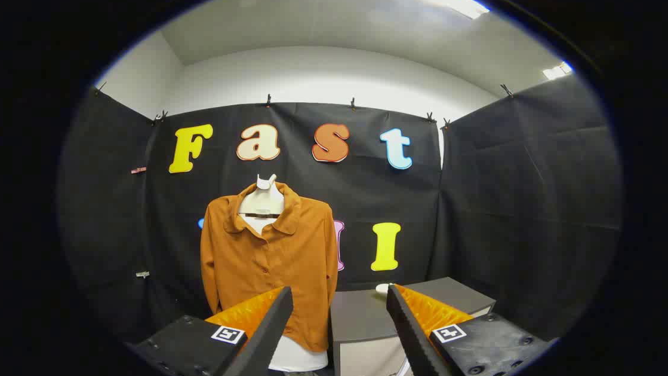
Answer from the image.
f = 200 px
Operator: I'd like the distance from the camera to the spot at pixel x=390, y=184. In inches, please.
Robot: It's roughly 42.8 inches from the lens.
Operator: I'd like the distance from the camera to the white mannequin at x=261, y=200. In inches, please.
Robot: It's roughly 22.6 inches from the lens.
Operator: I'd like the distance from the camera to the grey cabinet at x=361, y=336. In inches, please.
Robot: It's roughly 13.6 inches from the lens.
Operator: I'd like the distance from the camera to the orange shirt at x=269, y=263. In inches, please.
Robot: It's roughly 20.2 inches from the lens.
